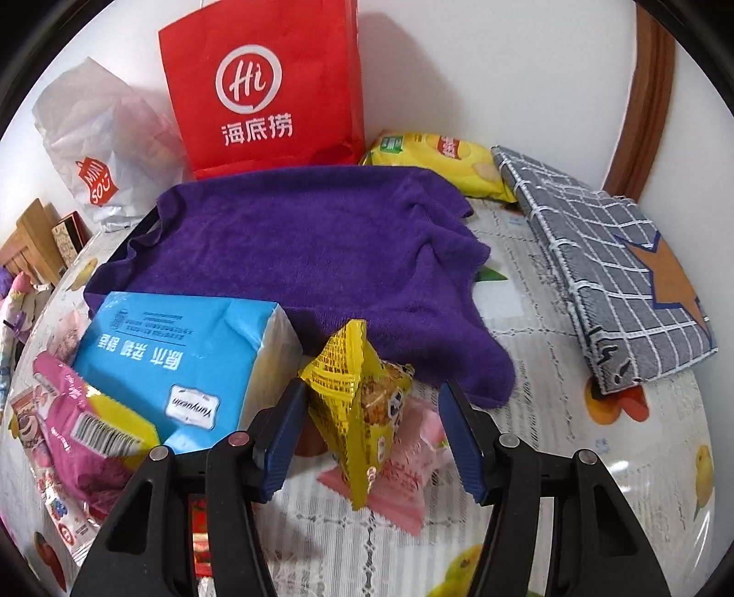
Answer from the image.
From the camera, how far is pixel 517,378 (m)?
0.162m
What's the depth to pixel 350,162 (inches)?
11.1in
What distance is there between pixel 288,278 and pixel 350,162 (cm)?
15.9cm
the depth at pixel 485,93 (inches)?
11.3in
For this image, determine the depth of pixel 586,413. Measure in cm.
13.9cm
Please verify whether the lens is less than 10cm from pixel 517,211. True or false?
false
